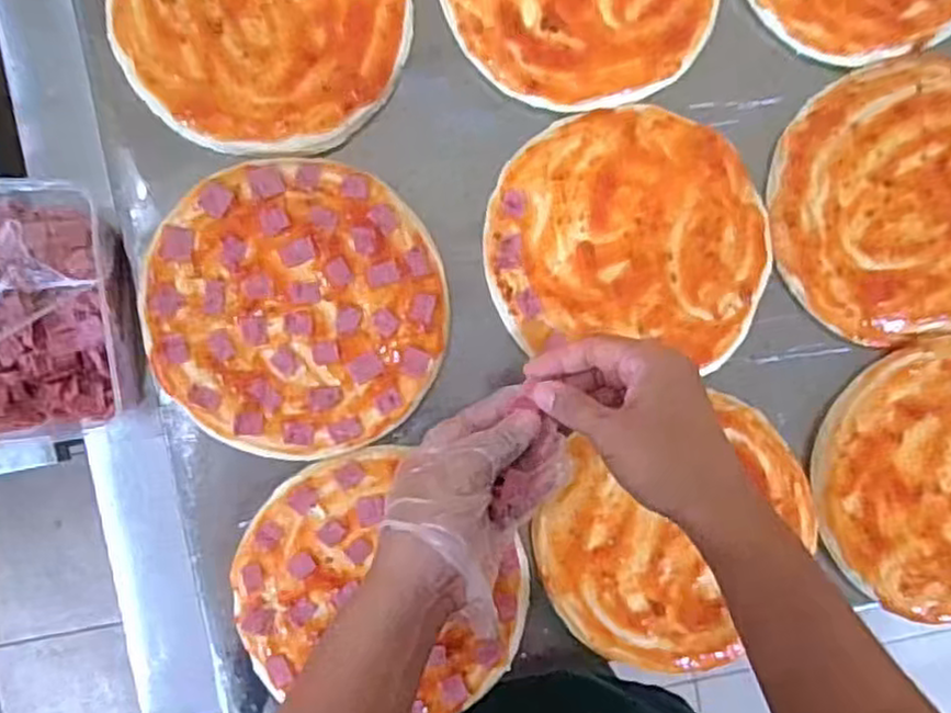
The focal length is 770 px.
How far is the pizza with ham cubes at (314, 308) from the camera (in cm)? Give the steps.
Opposite edges: (138, 304), (449, 304)
Physical span ≈ 21.4 cm
Span in the image = 449 − 138 = 311 px
Distance from the camera = focal length × physical span / span in the image = 770 × 21.4 / 311 = 53.0 cm
